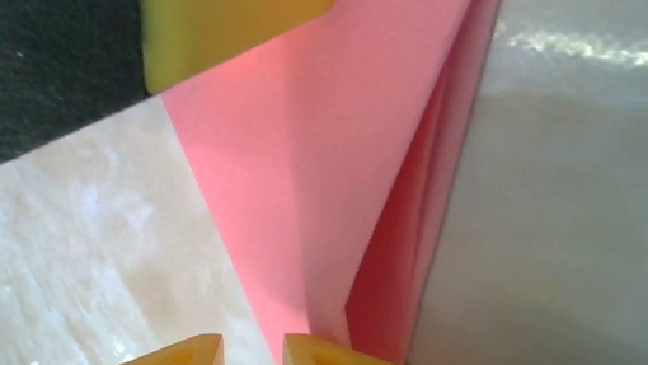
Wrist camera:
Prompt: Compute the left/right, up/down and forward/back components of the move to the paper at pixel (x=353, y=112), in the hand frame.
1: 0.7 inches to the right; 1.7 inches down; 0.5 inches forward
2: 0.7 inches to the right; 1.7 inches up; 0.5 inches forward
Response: 2

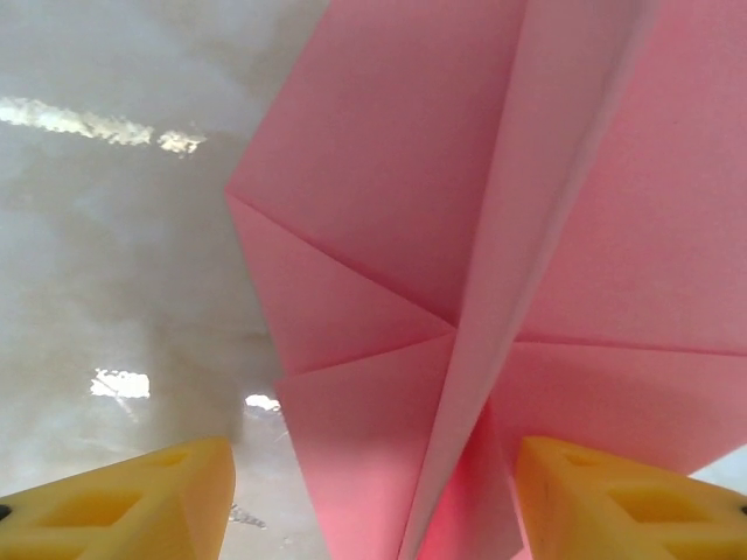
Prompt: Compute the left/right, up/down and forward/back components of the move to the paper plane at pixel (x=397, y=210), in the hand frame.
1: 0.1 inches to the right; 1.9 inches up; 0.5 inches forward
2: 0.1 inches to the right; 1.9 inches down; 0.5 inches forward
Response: 1

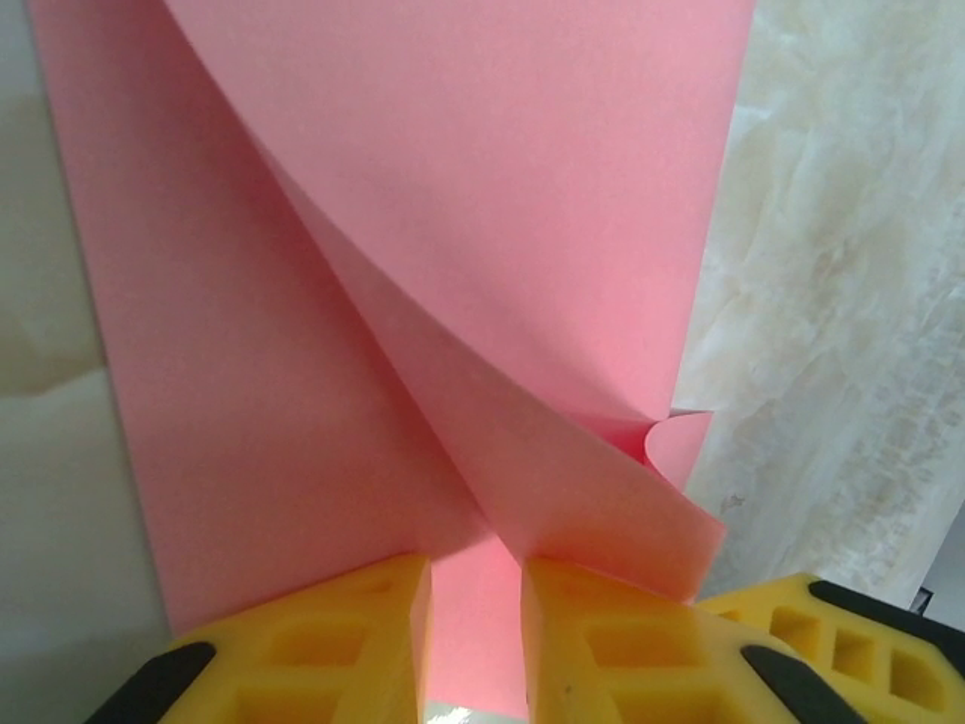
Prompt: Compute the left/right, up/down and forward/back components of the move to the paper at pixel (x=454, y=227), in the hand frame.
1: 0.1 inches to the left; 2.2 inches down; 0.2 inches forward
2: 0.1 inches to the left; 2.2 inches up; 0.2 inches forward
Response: 2

